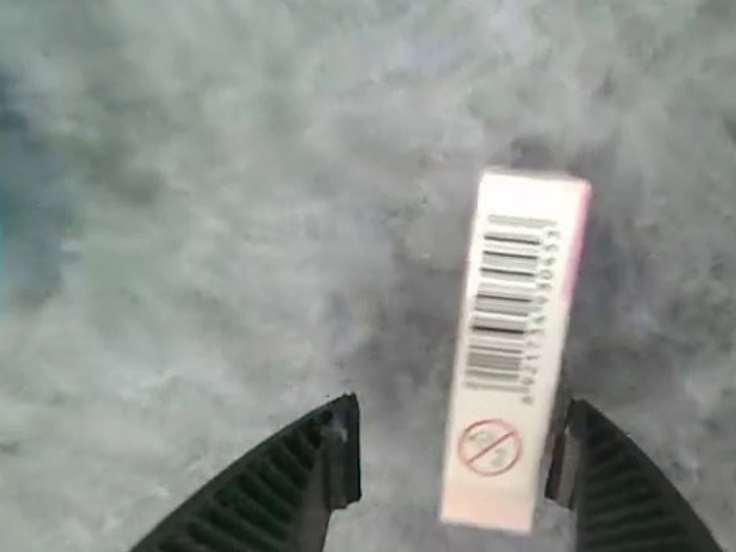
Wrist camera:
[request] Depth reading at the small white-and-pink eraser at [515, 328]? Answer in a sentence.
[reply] Judging by eye, the small white-and-pink eraser at [515, 328] is 10.9 cm from the camera.
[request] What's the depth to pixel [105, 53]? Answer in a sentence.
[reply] In this image, the depth of pixel [105, 53] is roughly 11.4 cm.
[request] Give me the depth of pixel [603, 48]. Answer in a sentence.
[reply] The distance from the camera to pixel [603, 48] comes out to 11.0 cm.
